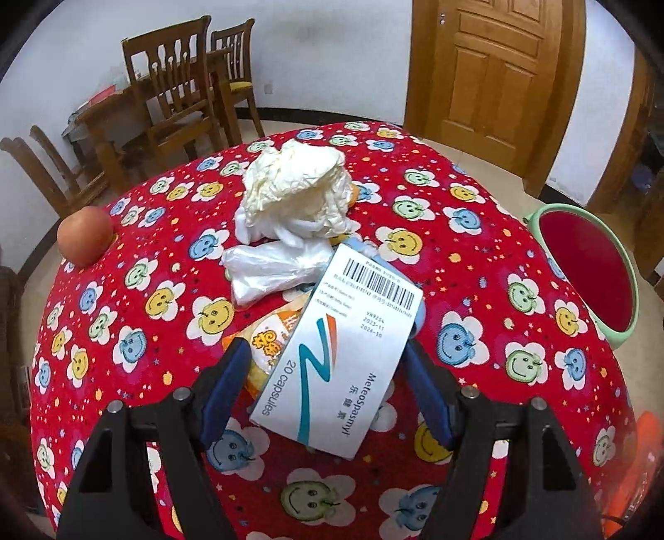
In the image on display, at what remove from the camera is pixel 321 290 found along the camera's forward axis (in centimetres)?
10.9

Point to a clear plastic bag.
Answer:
(270,270)

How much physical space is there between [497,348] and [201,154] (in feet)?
6.439

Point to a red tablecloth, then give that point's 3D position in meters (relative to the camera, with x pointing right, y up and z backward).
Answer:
(477,258), at (0.116, 0.013, -0.175)

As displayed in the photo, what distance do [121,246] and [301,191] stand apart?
22.6 cm

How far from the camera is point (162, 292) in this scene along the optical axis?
169 mm

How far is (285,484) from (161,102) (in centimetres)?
120.6

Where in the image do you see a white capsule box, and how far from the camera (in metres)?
(340,353), 0.102 metres

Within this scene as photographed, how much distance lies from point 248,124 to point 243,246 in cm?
216.4

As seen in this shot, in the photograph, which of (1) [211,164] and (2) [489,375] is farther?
(1) [211,164]

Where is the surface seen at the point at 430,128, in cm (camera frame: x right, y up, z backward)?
(70.7, 101.5, -146.0)

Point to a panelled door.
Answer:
(494, 67)

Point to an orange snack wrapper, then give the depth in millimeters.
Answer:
(270, 332), 126 millimeters

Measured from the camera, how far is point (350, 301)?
110 mm

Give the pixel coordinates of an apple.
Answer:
(85, 237)

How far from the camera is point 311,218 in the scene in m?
0.142

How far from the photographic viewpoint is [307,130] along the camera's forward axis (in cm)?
33.0

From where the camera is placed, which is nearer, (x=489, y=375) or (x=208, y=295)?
(x=489, y=375)

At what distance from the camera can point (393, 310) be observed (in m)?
0.113

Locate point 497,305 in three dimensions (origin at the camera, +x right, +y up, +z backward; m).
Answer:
(0.118, -0.022, -0.150)

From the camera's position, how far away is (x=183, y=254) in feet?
0.636

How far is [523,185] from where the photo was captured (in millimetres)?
1236

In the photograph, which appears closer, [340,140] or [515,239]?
[515,239]
